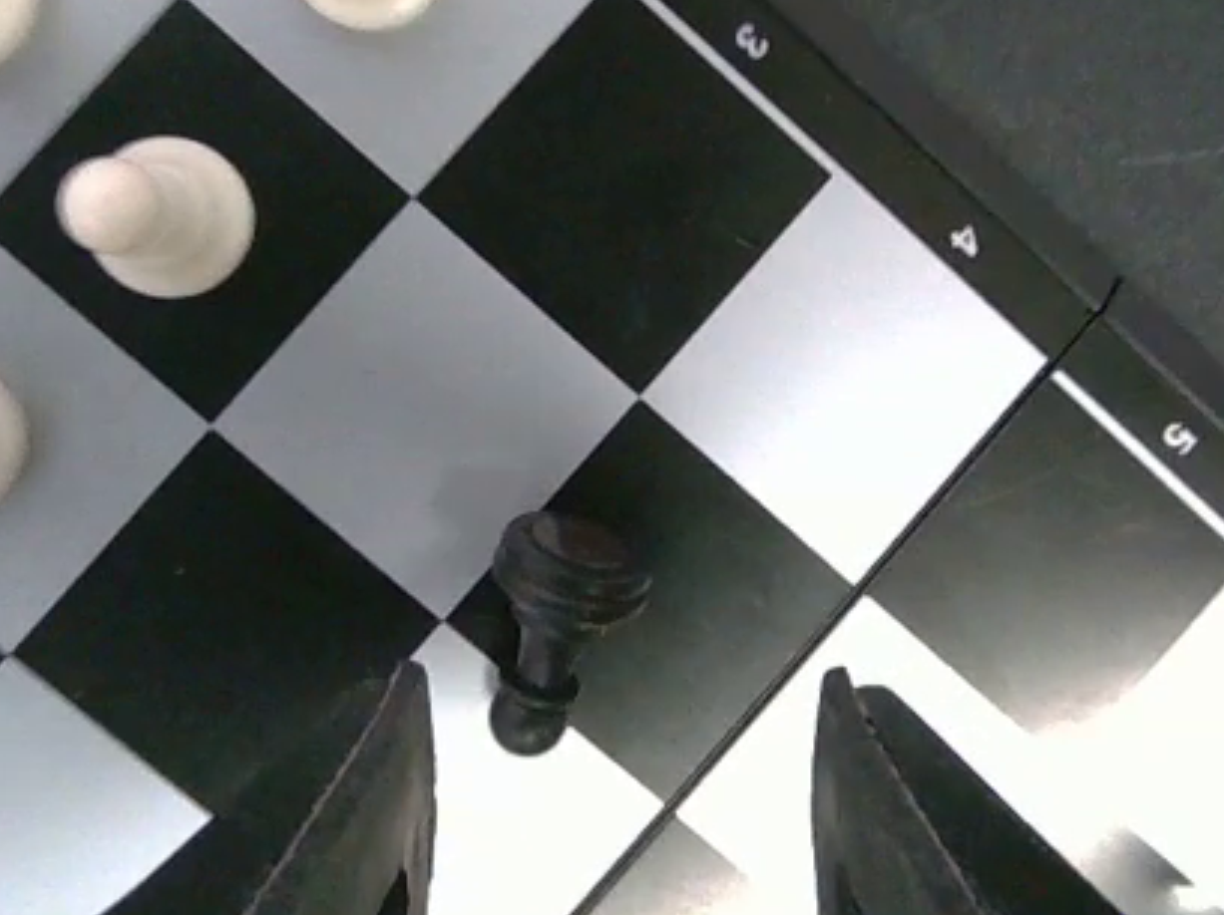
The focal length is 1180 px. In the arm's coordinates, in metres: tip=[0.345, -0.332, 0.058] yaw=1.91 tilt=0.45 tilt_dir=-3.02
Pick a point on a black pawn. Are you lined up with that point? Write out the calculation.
Black pawn: pixel (567, 572)
Going straight down, the gripper lands at: (601, 648)
Gap right in the picture ≈ -0.004 m
Gap up in the picture ≈ 0.010 m
Picture right, in the arm's axes = (cos(yaw), sin(yaw)) = (cos(1.91), sin(1.91)) = (-0.333, 0.943)
Picture up, in the arm's axes = (-sin(yaw), cos(yaw)) = (-0.943, -0.333)
Move = gap right × picture right + gap up × picture up = -0.004 × (-0.333, 0.943) + 0.010 × (-0.943, -0.333) = (-0.008, -0.007) m
New position = tip + move = (0.345, -0.332) + (-0.008, -0.007) = (0.337, -0.339) m
Length of the move = √((-0.008)² + (-0.007)²) = 0.011 m
Lined up (within 0.02 m)? 0.011 < 0.02, so yes
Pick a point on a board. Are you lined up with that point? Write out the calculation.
Board: pixel (600, 255)
Going straight down, the gripper lands at: (601, 648)
Gap right in the picture ≈ 0.000 m
Gap up in the picture ≈ 0.041 m
Picture right, in the arm's axes = (cos(yaw), sin(yaw)) = (cos(1.91), sin(1.91)) = (-0.333, 0.943)
Picture up, in the arm's axes = (-sin(yaw), cos(yaw)) = (-0.943, -0.333)
Move = gap right × picture right + gap up × picture up = 0.000 × (-0.333, 0.943) + 0.041 × (-0.943, -0.333) = (-0.039, -0.014) m
New position = tip + move = (0.345, -0.332) + (-0.039, -0.014) = (0.306, -0.346) m
Length of the move = √((-0.039)² + (-0.014)²) = 0.041 m
Lined up (within 0.02 m)? 0.041 ≥ 0.02, so no
